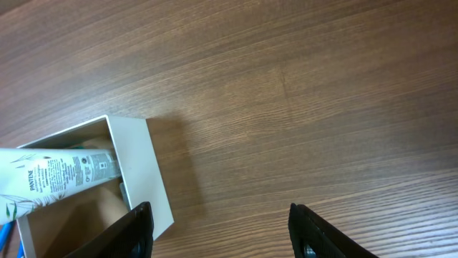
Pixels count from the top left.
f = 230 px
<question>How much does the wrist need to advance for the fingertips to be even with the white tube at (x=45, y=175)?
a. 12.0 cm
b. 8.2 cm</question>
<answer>a. 12.0 cm</answer>
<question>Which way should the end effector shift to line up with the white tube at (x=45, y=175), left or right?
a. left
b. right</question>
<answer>a. left</answer>
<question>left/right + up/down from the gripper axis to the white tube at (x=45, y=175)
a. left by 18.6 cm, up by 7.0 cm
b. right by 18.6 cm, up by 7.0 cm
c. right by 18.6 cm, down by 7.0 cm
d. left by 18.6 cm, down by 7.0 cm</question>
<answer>d. left by 18.6 cm, down by 7.0 cm</answer>
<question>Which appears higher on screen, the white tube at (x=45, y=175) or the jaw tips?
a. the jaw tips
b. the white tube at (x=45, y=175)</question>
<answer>b. the white tube at (x=45, y=175)</answer>
